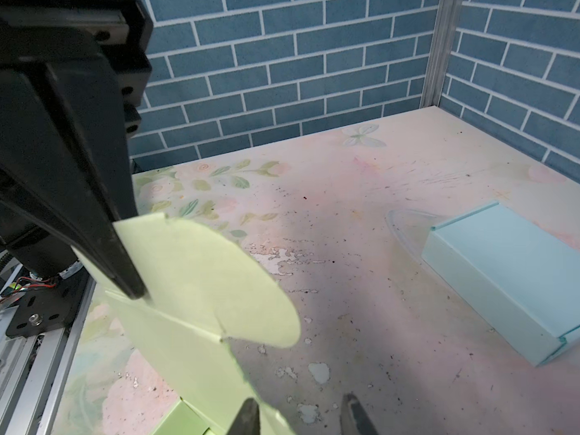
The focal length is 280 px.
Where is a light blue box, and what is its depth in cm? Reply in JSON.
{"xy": [546, 296], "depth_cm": 25.3}
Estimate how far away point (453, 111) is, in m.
0.68
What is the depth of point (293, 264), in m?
0.36
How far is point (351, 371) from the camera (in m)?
0.27
